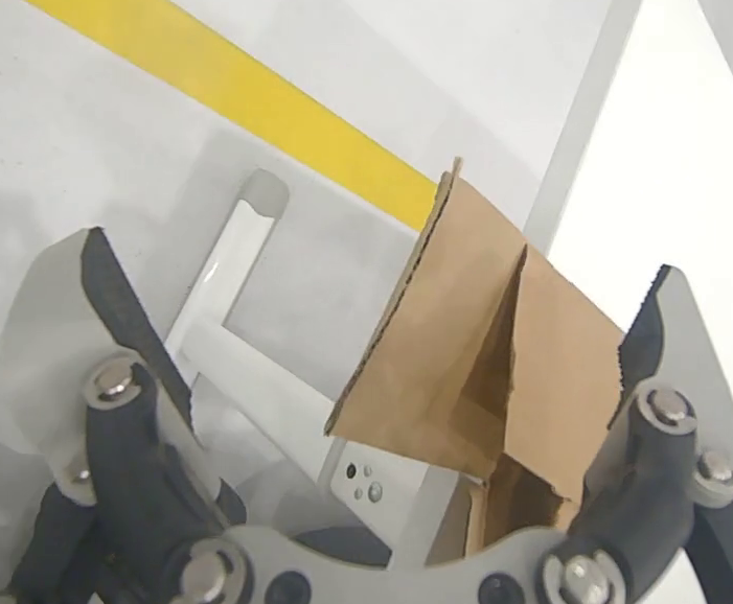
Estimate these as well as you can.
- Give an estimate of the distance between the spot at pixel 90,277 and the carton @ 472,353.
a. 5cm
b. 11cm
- b. 11cm
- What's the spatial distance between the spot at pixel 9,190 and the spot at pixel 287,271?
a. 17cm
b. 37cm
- b. 37cm
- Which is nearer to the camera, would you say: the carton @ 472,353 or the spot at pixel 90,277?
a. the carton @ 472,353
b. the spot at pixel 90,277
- b. the spot at pixel 90,277
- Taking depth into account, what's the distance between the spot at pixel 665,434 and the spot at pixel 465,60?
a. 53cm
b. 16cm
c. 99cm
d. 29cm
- c. 99cm
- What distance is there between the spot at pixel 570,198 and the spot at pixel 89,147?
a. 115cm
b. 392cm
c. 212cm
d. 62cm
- d. 62cm
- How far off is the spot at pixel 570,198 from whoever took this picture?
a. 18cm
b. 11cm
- a. 18cm
